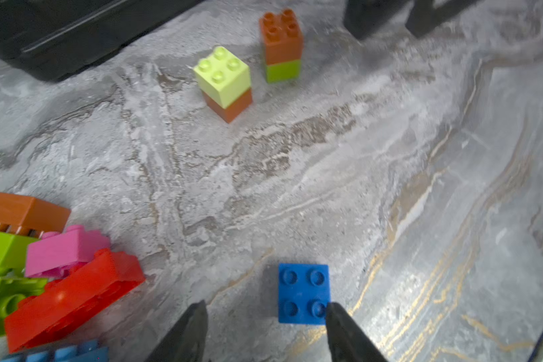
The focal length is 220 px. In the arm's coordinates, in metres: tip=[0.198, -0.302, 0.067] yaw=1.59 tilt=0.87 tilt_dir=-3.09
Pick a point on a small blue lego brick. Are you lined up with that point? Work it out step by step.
Small blue lego brick: at (304, 293)
Spot straight below the gripper: (269, 306)
Gap right in the picture ≈ 0.021 m
Gap up in the picture ≈ 0.009 m
Picture right, in the arm's axes = (cos(yaw), sin(yaw)) = (cos(1.59), sin(1.59)) = (-0.019, 1.000)
Picture up, in the arm's axes = (-sin(yaw), cos(yaw)) = (-1.000, -0.019)
Move = gap right × picture right + gap up × picture up = 0.021 × (-0.019, 1.000) + 0.009 × (-1.000, -0.019) = (-0.009, 0.021) m
Goal = tip + move = (0.198, -0.302) + (-0.009, 0.021) = (0.189, -0.281) m
Distance to move = √((-0.009)² + 0.021²) = 0.023 m
Lined up (within 0.02 m)? 0.023 ≥ 0.02, so no
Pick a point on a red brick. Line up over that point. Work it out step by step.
Red brick: at (70, 298)
Spot straight below the gripper: (269, 306)
Gap right in the picture ≈ -0.113 m
Gap up in the picture ≈ 0.006 m
Picture right, in the arm's axes = (cos(yaw), sin(yaw)) = (cos(1.59), sin(1.59)) = (-0.019, 1.000)
Picture up, in the arm's axes = (-sin(yaw), cos(yaw)) = (-1.000, -0.019)
Move = gap right × picture right + gap up × picture up = -0.113 × (-0.019, 1.000) + 0.006 × (-1.000, -0.019) = (-0.004, -0.113) m
Goal = tip + move = (0.198, -0.302) + (-0.004, -0.113) = (0.194, -0.415) m
Distance to move = √((-0.004)² + (-0.113)²) = 0.113 m
Already lined up (within 0.02 m)? 0.113 ≥ 0.02, so no
